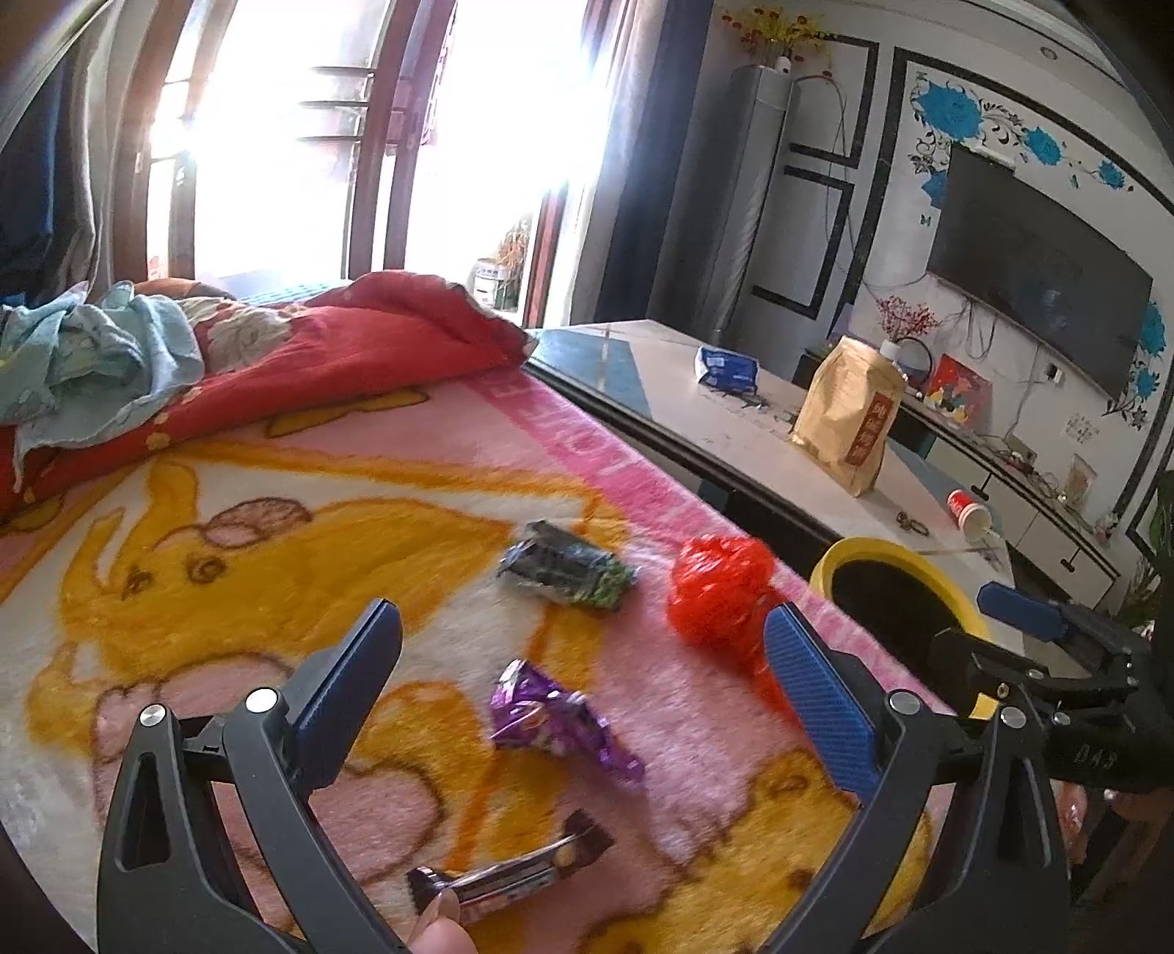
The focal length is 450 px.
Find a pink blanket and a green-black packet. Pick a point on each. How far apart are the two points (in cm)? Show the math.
Pink blanket: at (221, 529), depth ≈ 22.4 cm
Green-black packet: at (566, 573), depth ≈ 25.1 cm
Difference in the image plane ≈ 22.9 cm
Depth difference = 25.1 − 22.4 = 2.7 cm
Distance = √(difference in the image plane² + depth difference²) = √(22.9² + 2.7²) = 23.1 cm
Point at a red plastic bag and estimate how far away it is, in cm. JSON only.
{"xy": [723, 599], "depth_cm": 22.3}
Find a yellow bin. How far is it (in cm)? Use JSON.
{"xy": [892, 580], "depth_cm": 45.6}
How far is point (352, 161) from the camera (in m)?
1.066
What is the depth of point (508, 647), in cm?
21.7
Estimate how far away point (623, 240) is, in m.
1.738
